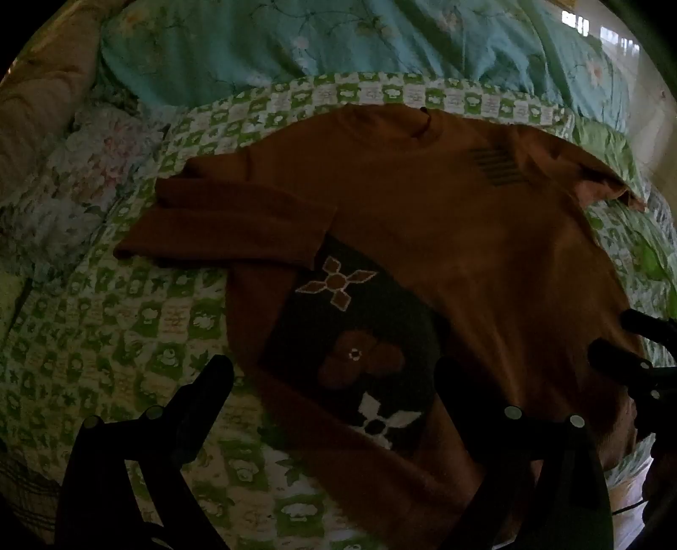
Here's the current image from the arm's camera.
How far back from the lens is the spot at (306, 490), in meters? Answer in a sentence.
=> The spot at (306, 490) sits 0.156 m from the camera.
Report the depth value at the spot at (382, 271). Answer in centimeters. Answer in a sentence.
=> Relative to the camera, the spot at (382, 271) sits at a depth of 24.7 cm.
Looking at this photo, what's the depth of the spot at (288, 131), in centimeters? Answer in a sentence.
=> Along the camera's viewing axis, the spot at (288, 131) is 35.3 cm out.
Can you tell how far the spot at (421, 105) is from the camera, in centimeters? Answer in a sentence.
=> The spot at (421, 105) lies at roughly 38.2 cm from the camera.
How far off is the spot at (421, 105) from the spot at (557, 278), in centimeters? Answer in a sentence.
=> Measured in 3D, the distance from the spot at (557, 278) to the spot at (421, 105) is 37.6 cm.
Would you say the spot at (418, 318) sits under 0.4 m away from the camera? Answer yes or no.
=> yes
